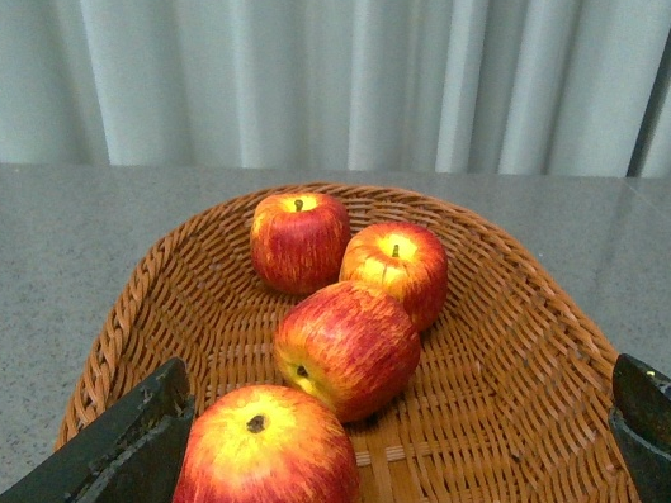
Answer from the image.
From the camera, how far is the point at <566, 256>? Answer in millimetres.
446 millimetres
Estimate the distance from the camera to the basket at pixel <511, 414>. Answer in millimetres.
263 millimetres
The point at <305, 397> — depth? Answer in millimetres.
196 millimetres
please estimate depth for the point at <456, 141>
Answer in millimetres.
617 millimetres
Give the depth of the point at <169, 284> relative to the camera. Answer in millimetres.
310 millimetres
Quick one: depth of the point at <371, 176>? Answer in millimetres.
624 millimetres
Could you check if the point at <326, 136> is closer to the camera than 300 millimetres? (Y/N)
N
